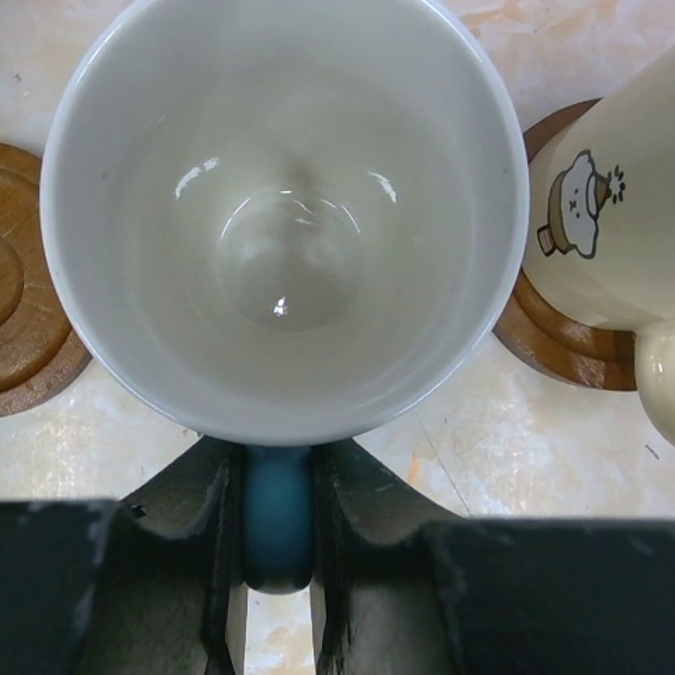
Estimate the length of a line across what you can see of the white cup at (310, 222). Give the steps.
Actual span ≈ 8.2 cm
Endpoints: (42, 222), (525, 222)
Span in pixels = 525 - 42 = 483 px
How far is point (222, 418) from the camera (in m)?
0.095
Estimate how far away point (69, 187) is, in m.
0.097
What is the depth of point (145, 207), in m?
0.121
